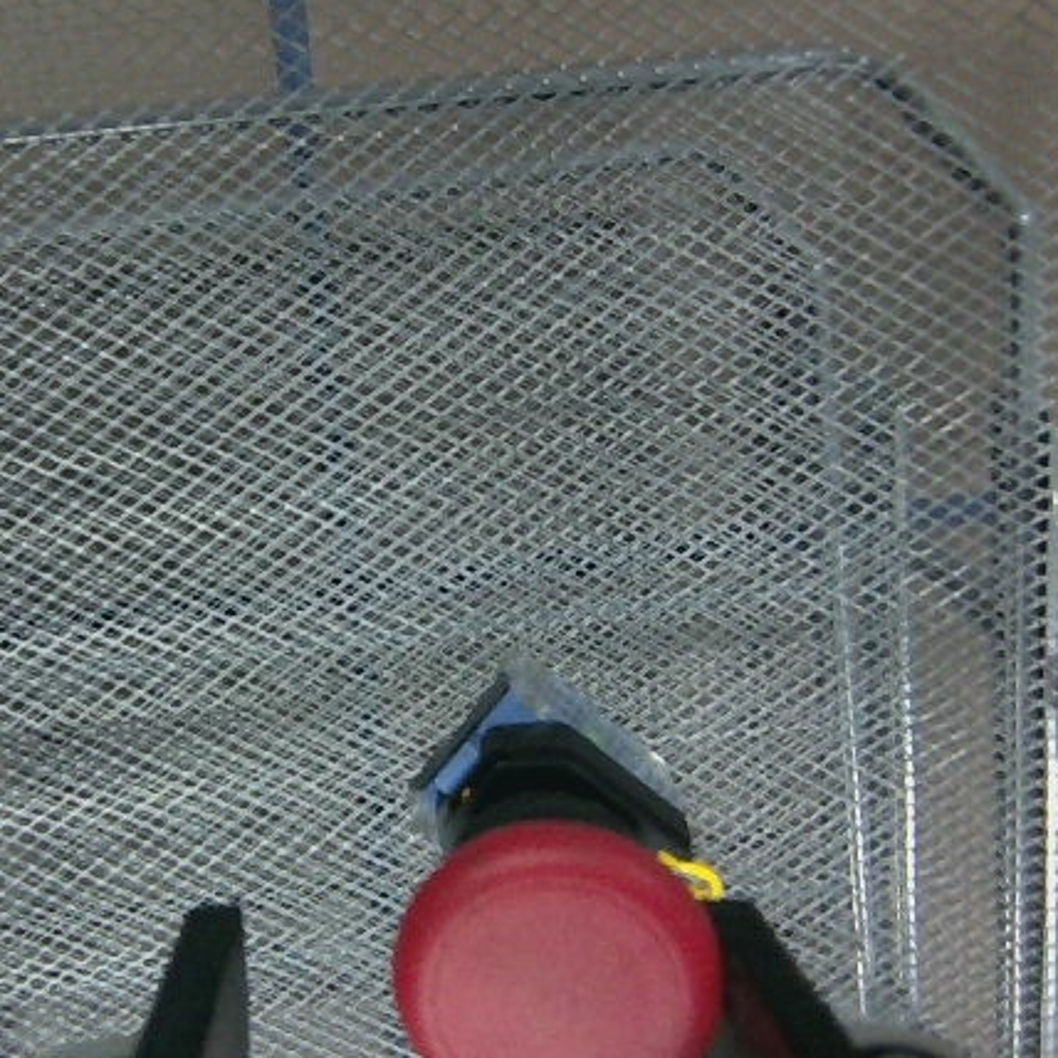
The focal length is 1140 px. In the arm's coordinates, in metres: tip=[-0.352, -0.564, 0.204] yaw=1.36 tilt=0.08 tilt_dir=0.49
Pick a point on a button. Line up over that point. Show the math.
Button: pixel (562, 990)
Where the gripper would land: (469, 968)
Error right in the picture ≈ 0.008 m
Error up in the picture ≈ 0.010 m
Picture right, in the arm's axes = (cos(yaw), sin(yaw)) = (cos(1.36), sin(1.36)) = (0.209, 0.978)
Picture up, in the arm's axes = (-sin(yaw), cos(yaw)) = (-0.978, 0.209)
Move = error right × picture right + error up × picture up = 0.008 × (0.209, 0.978) + 0.010 × (-0.978, 0.209) = (-0.008, 0.010) m
Goal = tip + move = (-0.352, -0.564) + (-0.008, 0.010) = (-0.360, -0.554) m
Length of the move = √((-0.008)² + 0.010²) = 0.013 m
Lined up before the move (within 0.02 m)? 0.013 < 0.02, so yes
